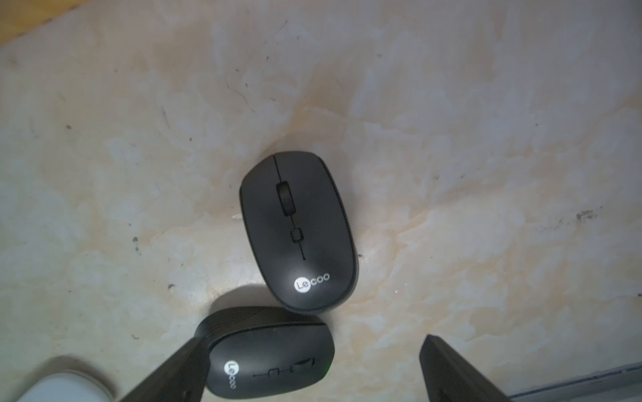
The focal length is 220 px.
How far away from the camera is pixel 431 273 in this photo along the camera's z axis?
0.159 m

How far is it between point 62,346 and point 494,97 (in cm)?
32.7

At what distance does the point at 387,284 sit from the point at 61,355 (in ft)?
0.798

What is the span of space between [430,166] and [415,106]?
1.39 inches

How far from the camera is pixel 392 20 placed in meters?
0.119

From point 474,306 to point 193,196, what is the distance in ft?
0.689

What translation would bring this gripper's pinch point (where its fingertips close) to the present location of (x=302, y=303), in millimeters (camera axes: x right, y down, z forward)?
(-9, -2, 31)

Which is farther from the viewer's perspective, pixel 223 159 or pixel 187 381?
pixel 223 159

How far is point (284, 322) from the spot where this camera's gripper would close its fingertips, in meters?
0.065

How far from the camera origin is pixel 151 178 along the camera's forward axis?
0.440 ft

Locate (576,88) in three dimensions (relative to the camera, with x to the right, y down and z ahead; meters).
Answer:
(0.152, -0.066, 0.131)

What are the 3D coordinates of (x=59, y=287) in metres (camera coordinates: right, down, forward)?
(-0.172, 0.048, 0.150)

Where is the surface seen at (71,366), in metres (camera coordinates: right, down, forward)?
(-0.183, 0.109, 0.167)

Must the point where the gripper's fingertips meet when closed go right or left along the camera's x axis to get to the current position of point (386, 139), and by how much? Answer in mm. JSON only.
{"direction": "right", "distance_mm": 41}

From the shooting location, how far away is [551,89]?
13.1 cm

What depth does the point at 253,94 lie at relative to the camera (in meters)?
0.125

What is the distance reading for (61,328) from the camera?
0.519 feet

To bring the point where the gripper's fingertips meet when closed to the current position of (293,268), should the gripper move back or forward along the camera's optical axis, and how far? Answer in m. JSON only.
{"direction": "forward", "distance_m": 0.026}

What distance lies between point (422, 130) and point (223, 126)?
0.382 ft

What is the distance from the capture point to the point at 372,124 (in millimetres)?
132

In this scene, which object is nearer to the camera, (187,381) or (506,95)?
(187,381)

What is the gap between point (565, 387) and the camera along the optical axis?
0.641 feet

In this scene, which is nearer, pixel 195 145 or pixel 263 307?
pixel 195 145

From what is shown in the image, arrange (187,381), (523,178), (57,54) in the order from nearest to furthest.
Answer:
1. (187,381)
2. (57,54)
3. (523,178)

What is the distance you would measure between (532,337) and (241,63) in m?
0.277

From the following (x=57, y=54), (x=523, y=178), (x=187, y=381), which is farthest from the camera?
(x=523, y=178)

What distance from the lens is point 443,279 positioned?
0.529 ft
